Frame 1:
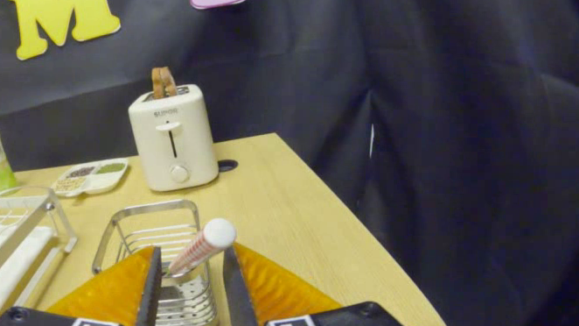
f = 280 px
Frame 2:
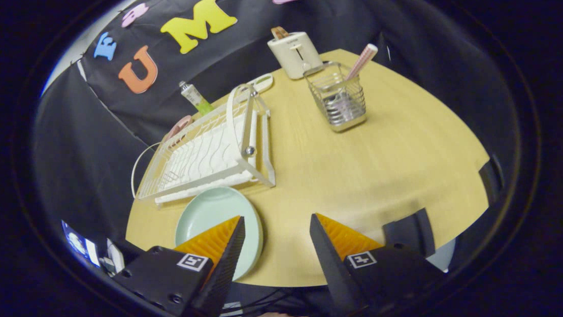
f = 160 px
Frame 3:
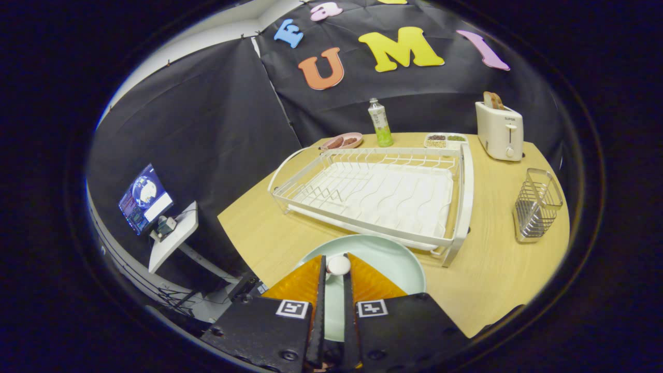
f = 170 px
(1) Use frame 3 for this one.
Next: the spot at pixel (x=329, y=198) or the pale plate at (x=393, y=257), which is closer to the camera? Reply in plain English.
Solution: Looking at the spot at pixel (x=329, y=198) and the pale plate at (x=393, y=257), the camera sits closer to the pale plate at (x=393, y=257).
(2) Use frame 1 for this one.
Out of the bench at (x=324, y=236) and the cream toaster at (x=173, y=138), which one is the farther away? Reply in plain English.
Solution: Of the two, the bench at (x=324, y=236) and the cream toaster at (x=173, y=138), the farther is the cream toaster.
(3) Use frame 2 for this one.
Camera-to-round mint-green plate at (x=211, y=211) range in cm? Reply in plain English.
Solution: The scene depth at the round mint-green plate at (x=211, y=211) is 25.8 cm.
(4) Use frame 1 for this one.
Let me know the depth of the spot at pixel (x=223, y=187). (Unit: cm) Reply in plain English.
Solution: The camera sees the spot at pixel (x=223, y=187) at a depth of 44.0 cm.
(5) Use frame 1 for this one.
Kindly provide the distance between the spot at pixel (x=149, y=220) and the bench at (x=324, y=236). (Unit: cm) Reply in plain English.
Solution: The segment joining the spot at pixel (x=149, y=220) and the bench at (x=324, y=236) has a length of 22.3 cm.
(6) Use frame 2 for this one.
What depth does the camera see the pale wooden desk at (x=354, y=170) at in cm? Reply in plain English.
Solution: The distance between the camera and the pale wooden desk at (x=354, y=170) comes out to 20.4 cm.
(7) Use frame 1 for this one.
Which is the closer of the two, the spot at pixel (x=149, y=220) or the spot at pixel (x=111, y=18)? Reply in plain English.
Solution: Weighing the spot at pixel (x=149, y=220) against the spot at pixel (x=111, y=18) for camera distance, the nearer is the spot at pixel (x=149, y=220).
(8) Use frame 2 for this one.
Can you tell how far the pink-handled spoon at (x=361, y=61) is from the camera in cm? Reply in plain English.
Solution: From where the picture was taken, the pink-handled spoon at (x=361, y=61) is about 14.5 cm away.
